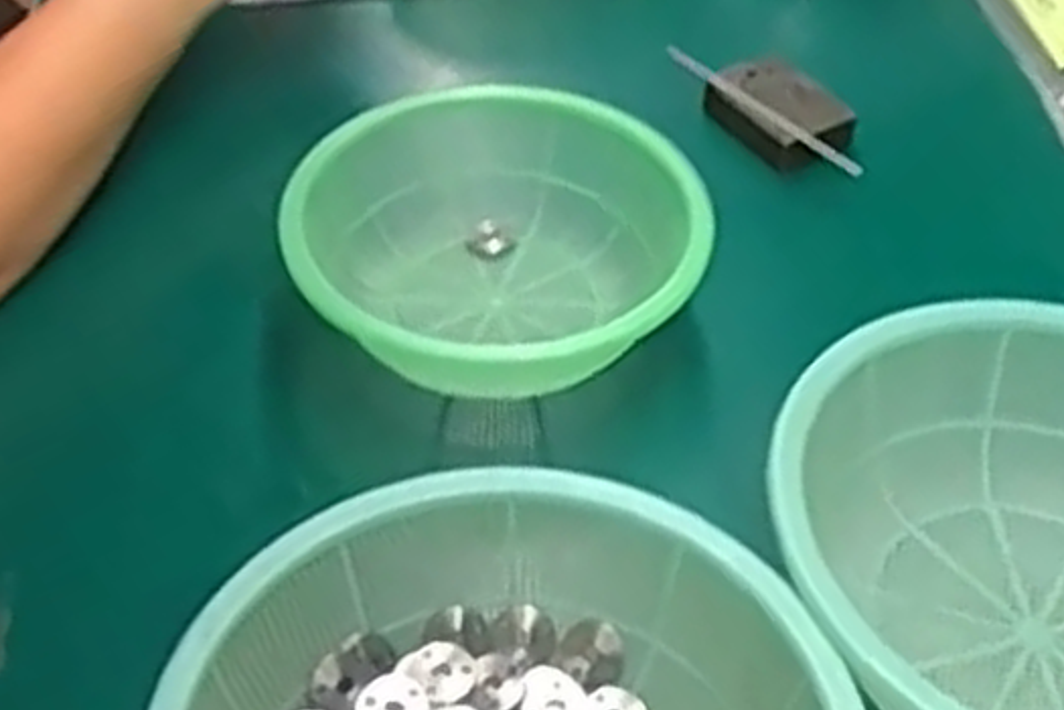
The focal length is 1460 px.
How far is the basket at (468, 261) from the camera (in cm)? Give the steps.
Edges: (278, 241), (713, 241)
True size: about 17.5 cm
Size in pixels = 713 - 278 = 435 px
Depth = focal length * true size / size in pixels = 1460 * 17.5 / 435 = 58.7 cm
